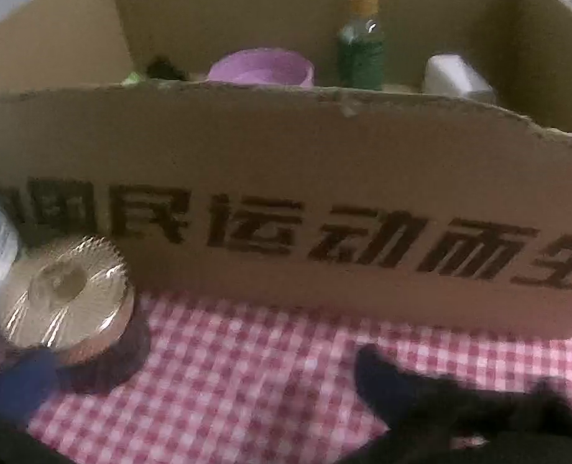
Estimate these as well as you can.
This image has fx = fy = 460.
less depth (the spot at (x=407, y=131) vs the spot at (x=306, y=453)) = the spot at (x=407, y=131)
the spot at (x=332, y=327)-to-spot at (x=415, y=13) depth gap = 9.4 cm
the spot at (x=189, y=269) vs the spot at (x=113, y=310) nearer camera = the spot at (x=113, y=310)
